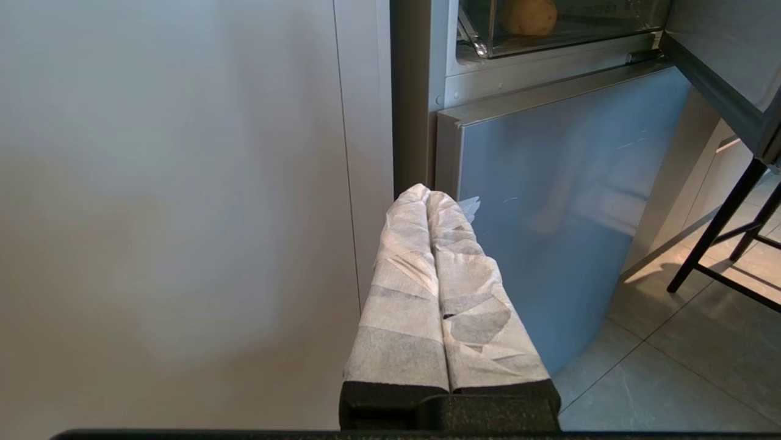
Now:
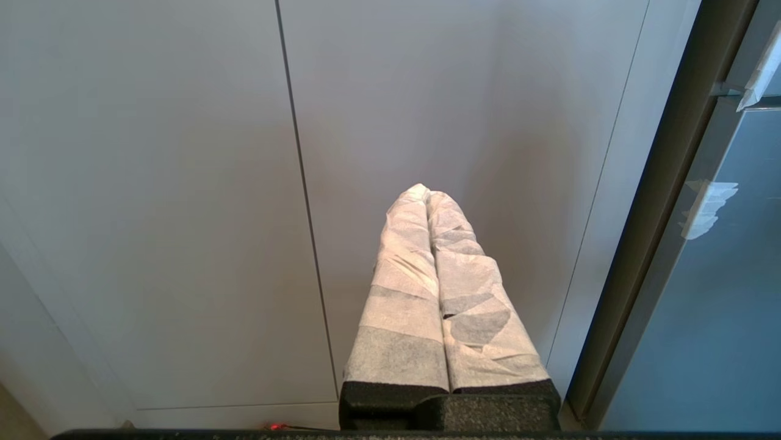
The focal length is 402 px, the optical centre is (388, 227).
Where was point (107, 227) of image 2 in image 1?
out of view
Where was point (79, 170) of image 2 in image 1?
out of view
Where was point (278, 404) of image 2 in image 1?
out of view
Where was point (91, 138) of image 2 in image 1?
out of view
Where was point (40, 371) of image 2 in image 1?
out of view
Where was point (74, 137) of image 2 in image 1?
out of view
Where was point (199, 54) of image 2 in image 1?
out of view
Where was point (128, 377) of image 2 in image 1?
out of view
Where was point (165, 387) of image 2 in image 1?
out of view
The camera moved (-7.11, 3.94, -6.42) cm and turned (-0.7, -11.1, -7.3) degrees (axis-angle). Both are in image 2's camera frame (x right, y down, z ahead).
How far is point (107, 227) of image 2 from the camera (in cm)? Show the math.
Match in image 1: out of view, so can't triangulate
Depth: about 59.3 cm
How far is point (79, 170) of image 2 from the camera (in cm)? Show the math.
Match in image 1: out of view, so can't triangulate
Depth: about 54.5 cm
